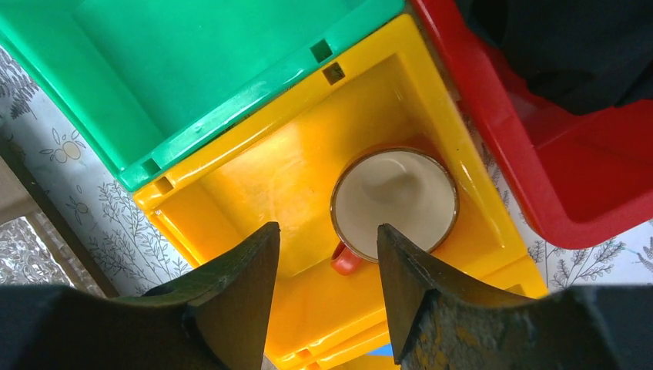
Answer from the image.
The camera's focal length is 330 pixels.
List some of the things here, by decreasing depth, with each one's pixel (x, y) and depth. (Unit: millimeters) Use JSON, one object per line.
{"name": "yellow plastic bin", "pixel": [283, 163], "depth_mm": 221}
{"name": "green plastic bin", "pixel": [147, 84], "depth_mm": 208}
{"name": "red mug", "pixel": [406, 189], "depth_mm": 165}
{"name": "red plastic bin", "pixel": [579, 182], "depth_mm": 165}
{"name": "black cloth", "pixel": [581, 56], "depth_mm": 139}

